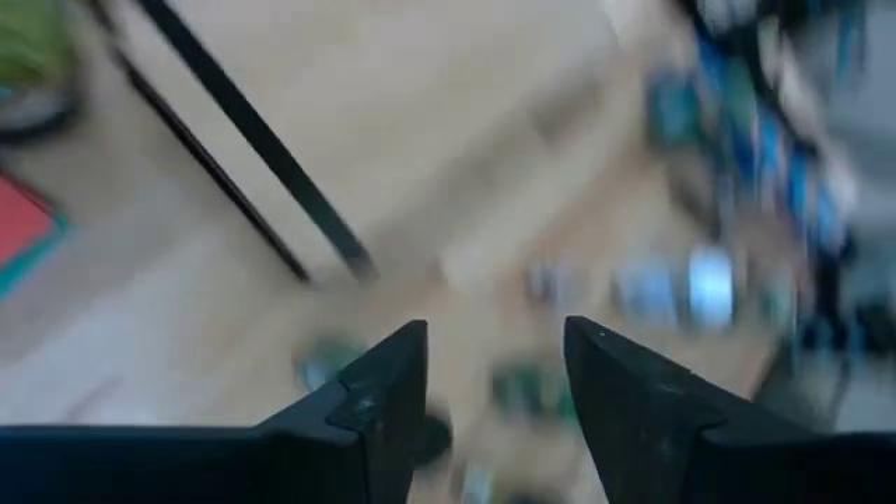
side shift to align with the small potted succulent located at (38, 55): left by 233 millimeters
